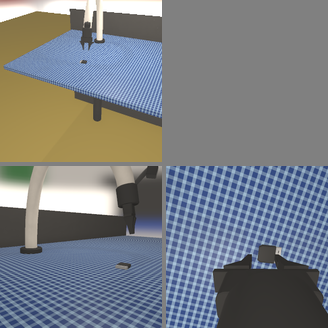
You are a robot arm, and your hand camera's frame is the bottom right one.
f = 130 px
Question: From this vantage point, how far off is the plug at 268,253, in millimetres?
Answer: 245

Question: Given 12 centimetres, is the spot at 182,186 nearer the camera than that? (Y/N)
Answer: N

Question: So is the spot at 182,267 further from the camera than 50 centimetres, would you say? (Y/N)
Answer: N

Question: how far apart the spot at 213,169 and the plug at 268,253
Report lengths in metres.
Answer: 0.179

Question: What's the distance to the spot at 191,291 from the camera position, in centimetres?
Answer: 27.2

